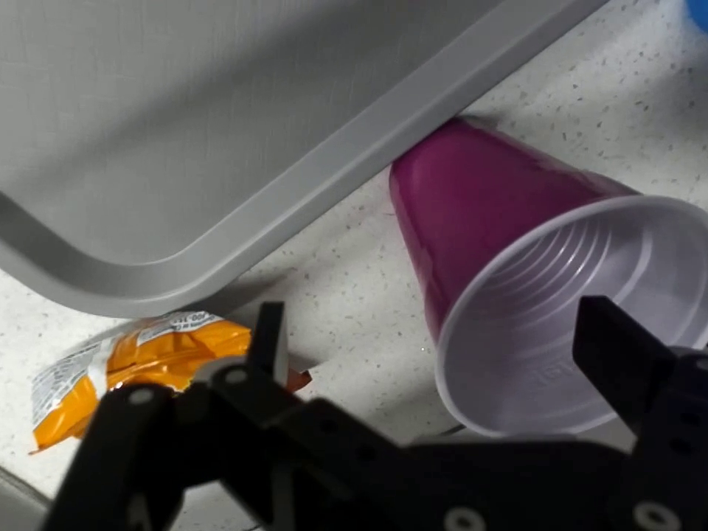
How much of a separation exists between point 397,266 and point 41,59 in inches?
7.21

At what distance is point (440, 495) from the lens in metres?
0.07

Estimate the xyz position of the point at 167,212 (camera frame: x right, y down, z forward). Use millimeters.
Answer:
(-84, -24, 237)

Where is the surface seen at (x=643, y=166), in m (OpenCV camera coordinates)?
(0.150, -0.052, 0.285)

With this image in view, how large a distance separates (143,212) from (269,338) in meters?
0.13

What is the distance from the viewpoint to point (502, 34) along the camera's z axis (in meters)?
0.22

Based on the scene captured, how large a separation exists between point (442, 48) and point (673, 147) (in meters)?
0.14

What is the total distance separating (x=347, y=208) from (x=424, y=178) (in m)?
0.07

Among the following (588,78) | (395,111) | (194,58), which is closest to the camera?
(194,58)

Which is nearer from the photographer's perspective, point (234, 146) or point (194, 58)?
point (194, 58)

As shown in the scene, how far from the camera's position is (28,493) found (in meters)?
0.32

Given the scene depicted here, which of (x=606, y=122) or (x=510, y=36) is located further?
(x=606, y=122)

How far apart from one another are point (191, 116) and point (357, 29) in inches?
2.97

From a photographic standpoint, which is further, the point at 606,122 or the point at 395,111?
the point at 606,122

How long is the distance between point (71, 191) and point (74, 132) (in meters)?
0.03

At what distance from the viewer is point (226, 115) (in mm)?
220

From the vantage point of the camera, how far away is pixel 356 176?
0.23 m

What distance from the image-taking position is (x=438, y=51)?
0.23 m

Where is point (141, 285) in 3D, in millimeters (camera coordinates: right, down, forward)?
(-99, 9, 246)

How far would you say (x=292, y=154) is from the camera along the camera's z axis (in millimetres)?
236

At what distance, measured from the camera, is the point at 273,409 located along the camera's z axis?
99 millimetres

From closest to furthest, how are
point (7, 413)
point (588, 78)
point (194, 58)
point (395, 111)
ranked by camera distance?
point (194, 58)
point (395, 111)
point (588, 78)
point (7, 413)

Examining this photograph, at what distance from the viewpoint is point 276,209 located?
0.24 meters
